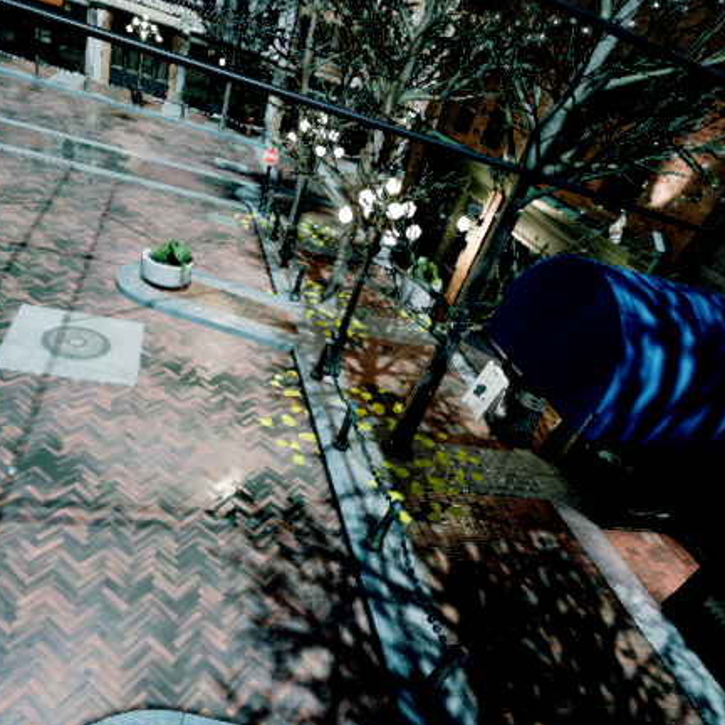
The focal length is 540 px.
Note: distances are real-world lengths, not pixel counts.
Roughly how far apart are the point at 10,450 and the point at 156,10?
1151 inches

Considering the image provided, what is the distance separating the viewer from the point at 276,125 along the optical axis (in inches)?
1271

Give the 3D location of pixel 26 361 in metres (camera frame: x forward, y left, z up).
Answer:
(7.96, 5.20, -0.01)

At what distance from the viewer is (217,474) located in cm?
732

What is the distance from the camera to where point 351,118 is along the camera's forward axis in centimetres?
175

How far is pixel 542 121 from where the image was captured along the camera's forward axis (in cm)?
624

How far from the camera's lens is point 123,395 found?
8085mm

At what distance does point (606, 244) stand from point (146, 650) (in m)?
9.23

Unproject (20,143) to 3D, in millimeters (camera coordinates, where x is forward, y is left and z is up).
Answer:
(16588, 10579, 6669)

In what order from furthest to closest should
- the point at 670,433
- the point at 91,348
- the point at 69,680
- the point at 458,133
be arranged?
1. the point at 458,133
2. the point at 91,348
3. the point at 670,433
4. the point at 69,680

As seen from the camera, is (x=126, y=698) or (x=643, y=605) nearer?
(x=126, y=698)

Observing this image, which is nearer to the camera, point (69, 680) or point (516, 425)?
point (69, 680)

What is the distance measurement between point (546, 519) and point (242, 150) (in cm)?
2312

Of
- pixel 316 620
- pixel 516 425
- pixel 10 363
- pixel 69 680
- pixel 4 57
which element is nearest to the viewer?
pixel 69 680

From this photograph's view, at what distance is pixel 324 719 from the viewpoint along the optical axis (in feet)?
16.2

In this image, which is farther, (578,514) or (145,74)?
(145,74)

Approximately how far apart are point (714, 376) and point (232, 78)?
509 cm

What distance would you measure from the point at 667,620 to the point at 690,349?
4.88 m

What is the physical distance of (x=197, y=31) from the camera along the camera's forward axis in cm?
2856

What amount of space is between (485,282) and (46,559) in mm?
6265

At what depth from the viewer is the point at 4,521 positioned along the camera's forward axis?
5566 mm

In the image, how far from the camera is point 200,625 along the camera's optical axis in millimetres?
5330

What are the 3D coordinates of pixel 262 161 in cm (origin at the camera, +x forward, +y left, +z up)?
(2545, 469, 906)
